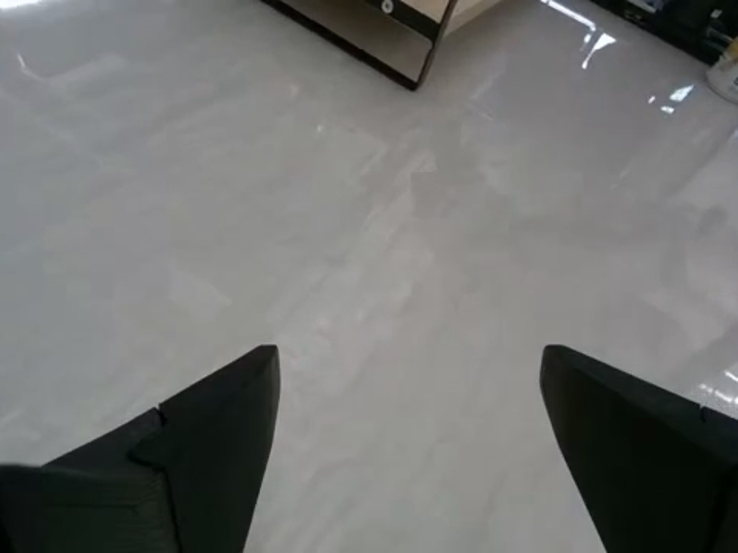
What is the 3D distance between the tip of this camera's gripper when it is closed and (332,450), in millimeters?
66

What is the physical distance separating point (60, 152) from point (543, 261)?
0.229 meters

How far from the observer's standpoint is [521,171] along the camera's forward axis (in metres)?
0.309

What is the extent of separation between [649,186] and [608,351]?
173 mm

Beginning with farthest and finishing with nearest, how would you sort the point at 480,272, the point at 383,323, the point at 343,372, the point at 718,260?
the point at 718,260 > the point at 480,272 > the point at 383,323 > the point at 343,372

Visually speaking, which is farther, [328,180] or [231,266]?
[328,180]

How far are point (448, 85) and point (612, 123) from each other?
146mm

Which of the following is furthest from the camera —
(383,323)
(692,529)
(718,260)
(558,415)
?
(718,260)

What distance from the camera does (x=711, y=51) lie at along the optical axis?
1.818 ft

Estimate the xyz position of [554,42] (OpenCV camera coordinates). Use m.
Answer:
(0.174, -0.220, 0.468)

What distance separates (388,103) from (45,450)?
25.5cm

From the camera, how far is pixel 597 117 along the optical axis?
392mm

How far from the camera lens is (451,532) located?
15.6 cm

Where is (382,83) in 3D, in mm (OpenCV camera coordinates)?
(8, -124, 322)

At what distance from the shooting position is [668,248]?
305 millimetres

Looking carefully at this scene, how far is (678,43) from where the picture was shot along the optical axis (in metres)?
0.565

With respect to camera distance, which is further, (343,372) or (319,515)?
(343,372)

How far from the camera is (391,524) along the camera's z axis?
0.151 meters

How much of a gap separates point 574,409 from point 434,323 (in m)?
0.118

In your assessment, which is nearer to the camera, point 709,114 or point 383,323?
point 383,323

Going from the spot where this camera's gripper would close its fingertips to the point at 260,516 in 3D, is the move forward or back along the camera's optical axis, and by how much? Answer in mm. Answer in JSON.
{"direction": "forward", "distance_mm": 33}

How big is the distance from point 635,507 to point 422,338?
129 mm

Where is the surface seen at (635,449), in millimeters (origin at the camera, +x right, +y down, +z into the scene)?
(41, 26, 75)

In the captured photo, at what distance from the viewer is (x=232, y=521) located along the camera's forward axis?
3.12 inches

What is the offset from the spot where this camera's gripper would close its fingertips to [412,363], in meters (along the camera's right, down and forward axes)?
(0.008, 0.013, 0.084)

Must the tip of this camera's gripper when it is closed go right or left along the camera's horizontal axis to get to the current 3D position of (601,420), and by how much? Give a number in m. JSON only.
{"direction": "right", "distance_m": 0.030}

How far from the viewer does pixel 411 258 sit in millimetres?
230
